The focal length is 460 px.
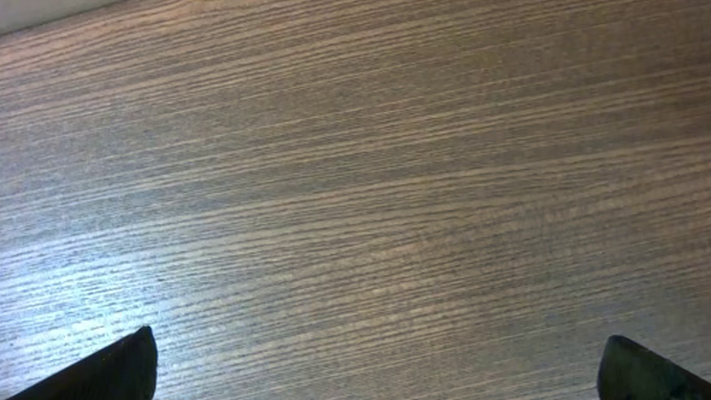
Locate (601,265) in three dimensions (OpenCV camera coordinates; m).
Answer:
(0.104, 0.028, 0.190)

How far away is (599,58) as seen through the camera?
0.197m

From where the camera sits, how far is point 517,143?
0.197 meters

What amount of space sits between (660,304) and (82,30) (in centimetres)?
28.8

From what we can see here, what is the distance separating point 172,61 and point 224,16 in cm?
3.2

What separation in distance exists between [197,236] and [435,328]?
0.111m

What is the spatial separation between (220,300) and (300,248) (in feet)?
0.136

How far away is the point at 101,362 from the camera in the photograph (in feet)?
0.264

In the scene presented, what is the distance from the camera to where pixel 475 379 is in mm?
190

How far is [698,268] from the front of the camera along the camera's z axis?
18.6cm

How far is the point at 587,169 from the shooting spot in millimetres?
194

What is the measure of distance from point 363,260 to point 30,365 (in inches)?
6.04

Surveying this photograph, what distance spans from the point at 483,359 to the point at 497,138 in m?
0.094

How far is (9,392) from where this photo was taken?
0.209 m

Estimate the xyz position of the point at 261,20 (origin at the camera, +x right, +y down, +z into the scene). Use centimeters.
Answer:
(-4.3, -8.3, 21.3)

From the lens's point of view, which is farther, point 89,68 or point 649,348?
point 89,68

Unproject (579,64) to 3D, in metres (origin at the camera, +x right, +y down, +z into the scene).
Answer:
(0.100, -0.060, 0.198)

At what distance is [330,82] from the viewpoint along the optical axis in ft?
0.681

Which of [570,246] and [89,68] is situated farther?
[89,68]

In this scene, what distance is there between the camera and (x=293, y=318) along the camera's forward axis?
20.0 centimetres

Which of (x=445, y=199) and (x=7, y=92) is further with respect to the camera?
(x=7, y=92)
